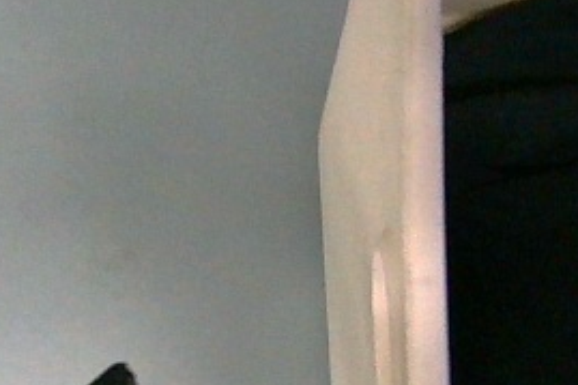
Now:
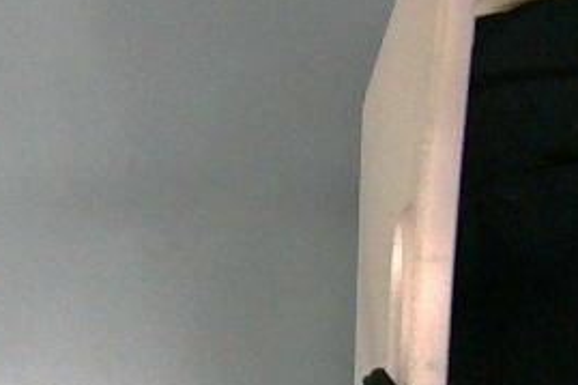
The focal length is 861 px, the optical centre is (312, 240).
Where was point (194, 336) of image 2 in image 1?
[152, 353]
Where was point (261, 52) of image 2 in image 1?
[210, 27]
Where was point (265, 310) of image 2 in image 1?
[230, 320]
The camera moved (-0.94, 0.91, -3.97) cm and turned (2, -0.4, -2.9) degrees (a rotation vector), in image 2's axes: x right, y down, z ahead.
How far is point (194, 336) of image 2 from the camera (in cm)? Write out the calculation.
In image 1: (152, 353)
Lens distortion: small
With the camera's turn undone = (152, 353) rotated by (-2, 0.4, 2.9) degrees = (151, 375)
Shift in x = 151 − 194 = -43 px
Pixels from centre = 151 − 312 = -161 px
Depth = (focal length × move right − pixels from centre × move ahead) ÷ shift = (861 × (-0.94) − (-161) × (-3.97)) ÷ (-43) = (-809.34 − 639.17) ÷ (-43) = -1448.51 ÷ (-43) = 33.7 cm
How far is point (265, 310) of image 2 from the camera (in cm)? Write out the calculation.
In image 1: (230, 320)
Lens distortion: small
With the camera's turn undone = (230, 320) rotated by (-2, 0.4, 2.9) degrees = (231, 346)
Shift in y = 346 − 310 = 36 px
Pixels from centre = 346 − 240 = 106 px
Depth = (focal length × move down − pixels from centre × move ahead) ÷ shift = (861 × 0.91 − 106 × (-3.97)) ÷ 36 = (783.51 − (-420.82)) ÷ 36 = 1204.33 ÷ 36 = 33.5 cm
